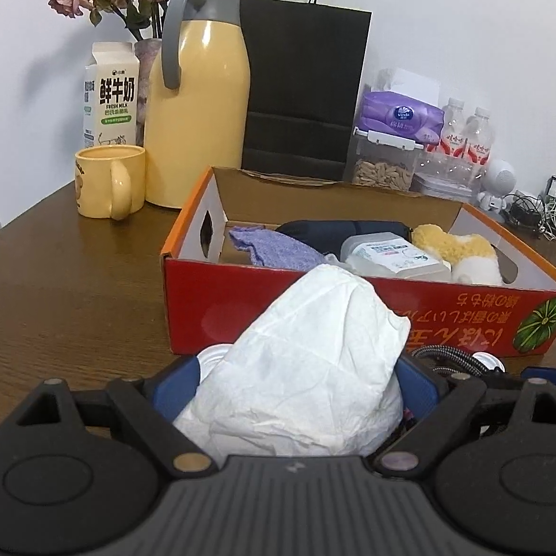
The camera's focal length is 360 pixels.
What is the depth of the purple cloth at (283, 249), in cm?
28.4
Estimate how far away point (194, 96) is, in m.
0.375
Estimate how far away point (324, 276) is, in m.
0.154
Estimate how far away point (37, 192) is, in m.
0.649
